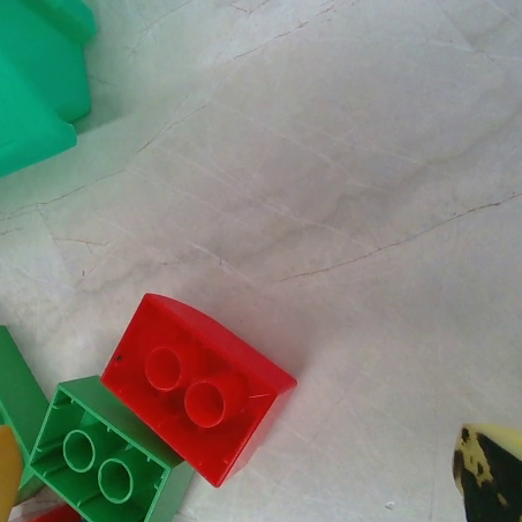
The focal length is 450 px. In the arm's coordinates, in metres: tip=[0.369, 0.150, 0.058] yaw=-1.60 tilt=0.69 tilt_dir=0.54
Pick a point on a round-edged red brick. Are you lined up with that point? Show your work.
Round-edged red brick: pixel (199, 387)
Where the gripper would land if lowered vertically: (297, 411)
Error right in the image ≈ -0.021 m
Error up in the image ≈ 0.008 m
Image right, in the arm's axes = (cos(yaw), sin(yaw)) = (cos(-1.60), sin(-1.60)) = (-0.029, -1.000)
Image up, in the arm's axes = (-sin(yaw), cos(yaw)) = (1.000, -0.029)
Move = error right × image right + error up × image up = -0.021 × (-0.029, -1.000) + 0.008 × (1.000, -0.029) = (0.009, 0.021) m
New position = tip + move = (0.369, 0.150) + (0.009, 0.021) = (0.378, 0.171) m
Distance to move = √(0.009² + 0.021²) = 0.023 m
Lined up (within 0.02 m)? 0.023 ≥ 0.02, so no
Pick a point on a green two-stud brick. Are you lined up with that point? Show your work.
Green two-stud brick: pixel (101, 460)
Where the gripper would land if lowered vertically: (297, 411)
Error right in the image ≈ -0.057 m
Error up in the image ≈ -0.016 m
Image right, in the arm's axes = (cos(yaw), sin(yaw)) = (cos(-1.60), sin(-1.60)) = (-0.029, -1.000)
Image up, in the arm's axes = (-sin(yaw), cos(yaw)) = (1.000, -0.029)
Move = error right × image right + error up × image up = -0.057 × (-0.029, -1.000) + (-0.016) × (1.000, -0.029) = (-0.014, 0.057) m
New position = tip + move = (0.369, 0.150) + (-0.014, 0.057) = (0.355, 0.207) m
Distance to move = √((-0.014)² + 0.057²) = 0.059 m
Lined up (within 0.02 m)? 0.059 ≥ 0.02, so no
